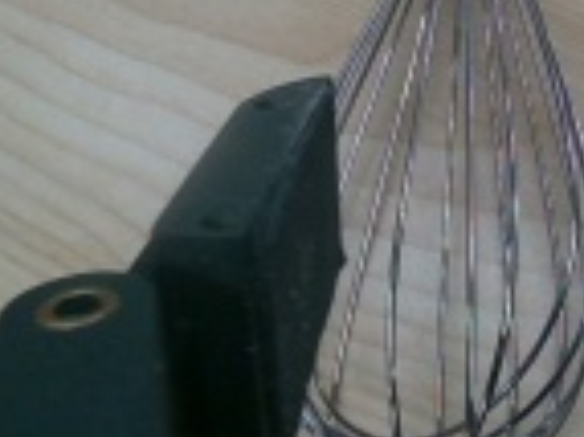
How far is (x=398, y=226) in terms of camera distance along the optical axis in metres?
0.19

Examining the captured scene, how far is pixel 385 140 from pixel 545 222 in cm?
4.1

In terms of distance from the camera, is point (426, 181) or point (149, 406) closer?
point (149, 406)

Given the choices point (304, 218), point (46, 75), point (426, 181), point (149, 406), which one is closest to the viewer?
point (149, 406)

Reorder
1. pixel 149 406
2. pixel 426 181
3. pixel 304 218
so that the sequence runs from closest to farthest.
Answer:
pixel 149 406 < pixel 304 218 < pixel 426 181

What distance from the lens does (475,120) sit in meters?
0.20

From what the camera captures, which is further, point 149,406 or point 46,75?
point 46,75

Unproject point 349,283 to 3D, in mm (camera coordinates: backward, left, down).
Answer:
(-193, -13, 14)

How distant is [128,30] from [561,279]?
12.4 cm

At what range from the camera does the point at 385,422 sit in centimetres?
18.0

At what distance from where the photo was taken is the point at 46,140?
0.23 meters

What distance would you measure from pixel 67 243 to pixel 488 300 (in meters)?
0.09

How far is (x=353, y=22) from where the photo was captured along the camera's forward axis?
0.714 ft

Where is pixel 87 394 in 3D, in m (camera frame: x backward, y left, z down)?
(-0.066, 0.013, 0.012)

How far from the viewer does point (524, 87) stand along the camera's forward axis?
200 mm

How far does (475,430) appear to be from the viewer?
0.17m

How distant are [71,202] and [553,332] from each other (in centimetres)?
11.2

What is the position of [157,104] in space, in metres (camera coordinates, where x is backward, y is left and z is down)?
(-0.222, 0.031, -0.028)

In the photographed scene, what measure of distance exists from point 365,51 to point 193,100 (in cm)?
4.2

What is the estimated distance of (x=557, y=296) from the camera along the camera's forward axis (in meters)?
0.18

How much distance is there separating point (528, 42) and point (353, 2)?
4.6 centimetres

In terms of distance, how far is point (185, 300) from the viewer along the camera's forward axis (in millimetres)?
77
